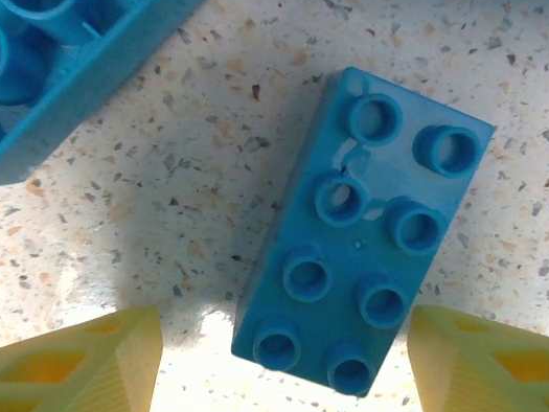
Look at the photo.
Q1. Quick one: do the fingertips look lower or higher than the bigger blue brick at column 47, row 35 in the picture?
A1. lower

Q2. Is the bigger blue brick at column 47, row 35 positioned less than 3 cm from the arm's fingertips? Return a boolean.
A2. false

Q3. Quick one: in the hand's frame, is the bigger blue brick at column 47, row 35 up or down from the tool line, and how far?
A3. up 6.2 cm

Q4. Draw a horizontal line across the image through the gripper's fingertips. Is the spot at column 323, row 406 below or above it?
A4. below

